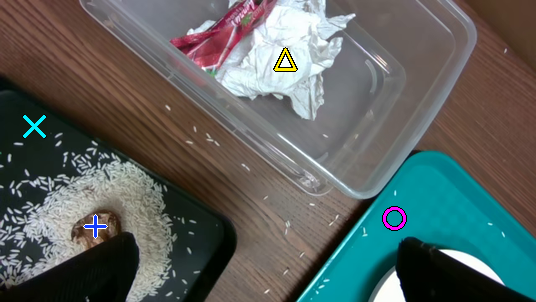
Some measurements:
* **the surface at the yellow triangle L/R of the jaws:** right
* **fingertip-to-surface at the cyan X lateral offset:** 217 mm to the left
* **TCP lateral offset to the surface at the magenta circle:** 141 mm to the right
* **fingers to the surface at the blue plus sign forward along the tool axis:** 114 mm
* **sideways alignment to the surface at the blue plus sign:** 153 mm to the left
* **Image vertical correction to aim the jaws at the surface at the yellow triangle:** up
